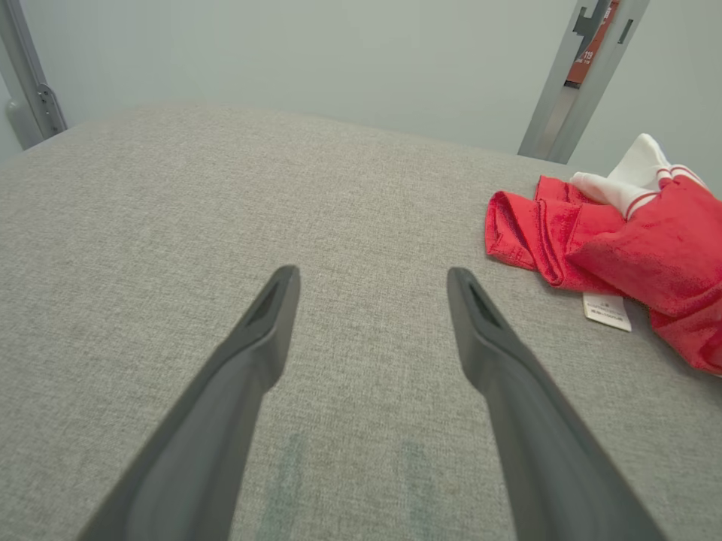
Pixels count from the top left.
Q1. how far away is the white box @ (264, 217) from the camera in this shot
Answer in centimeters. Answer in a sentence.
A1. I can't tell, because I don't see any white box.

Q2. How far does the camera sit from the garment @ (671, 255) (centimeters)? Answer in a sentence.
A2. The depth is 18.2 cm.

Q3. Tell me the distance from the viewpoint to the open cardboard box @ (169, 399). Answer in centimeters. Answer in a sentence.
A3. I don't see the open cardboard box anywhere in the frame.

